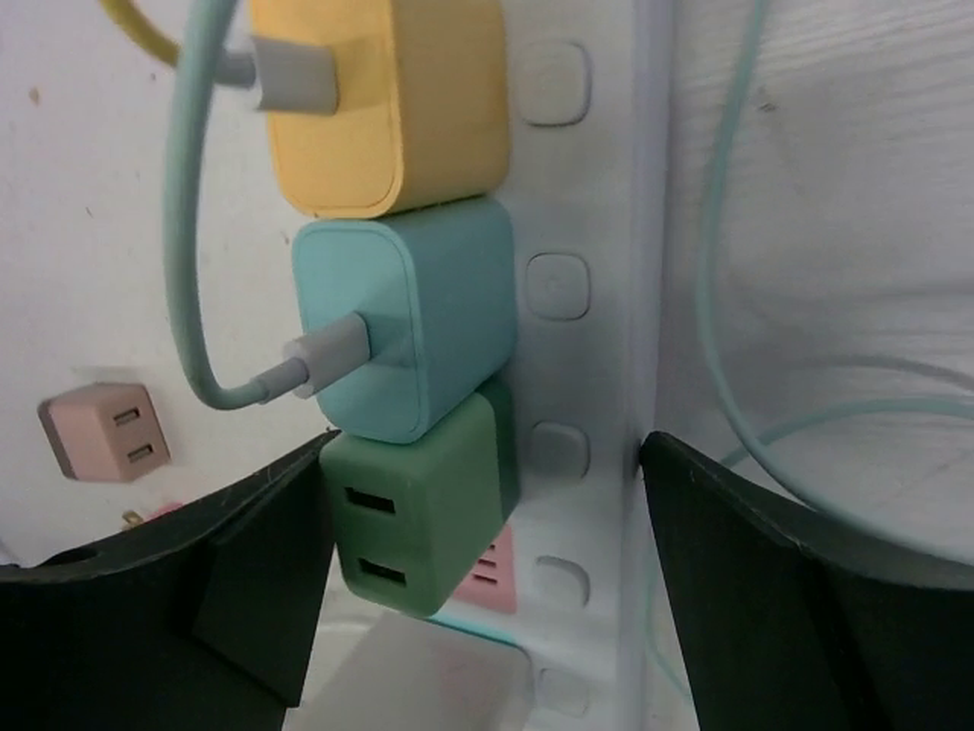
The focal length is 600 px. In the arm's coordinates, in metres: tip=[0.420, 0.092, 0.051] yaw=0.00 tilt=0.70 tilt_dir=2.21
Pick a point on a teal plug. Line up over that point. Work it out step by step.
Teal plug: pixel (428, 274)
Going straight down, the gripper lands at: (493, 447)
Error right in the image ≈ 0.002 m
Error up in the image ≈ 0.048 m
Image right, in the arm's axes = (cos(yaw), sin(yaw)) = (cos(0.00), sin(0.00)) = (1.000, 0.000)
Image up, in the arm's axes = (-sin(yaw), cos(yaw)) = (0.000, 1.000)
Move = error right · image right + error up · image up = 0.002 · (1.000, 0.000) + 0.048 · (0.000, 1.000) = (0.002, 0.048) m
Goal = tip + move = (0.420, 0.092) + (0.002, 0.048) = (0.422, 0.140) m
Distance to move = √(0.002² + 0.048²) = 0.048 m
Lined up to begin with (within 0.02 m)? 0.048 ≥ 0.02, so no
